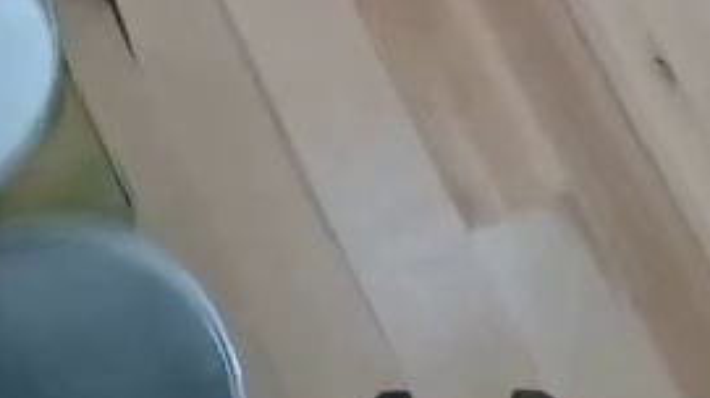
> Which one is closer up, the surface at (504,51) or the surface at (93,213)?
surface at (93,213)
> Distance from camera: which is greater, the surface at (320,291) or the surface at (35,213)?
surface at (320,291)
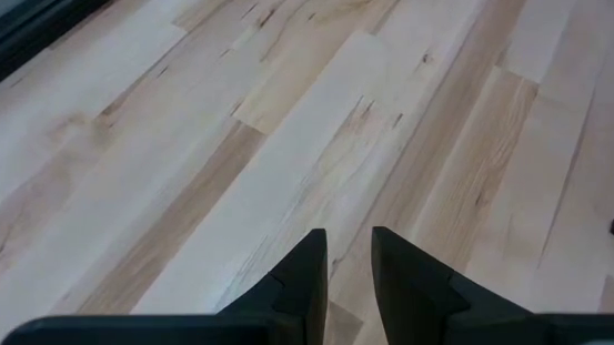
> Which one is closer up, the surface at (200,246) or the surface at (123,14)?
surface at (200,246)
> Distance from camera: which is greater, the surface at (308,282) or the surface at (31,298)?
surface at (31,298)
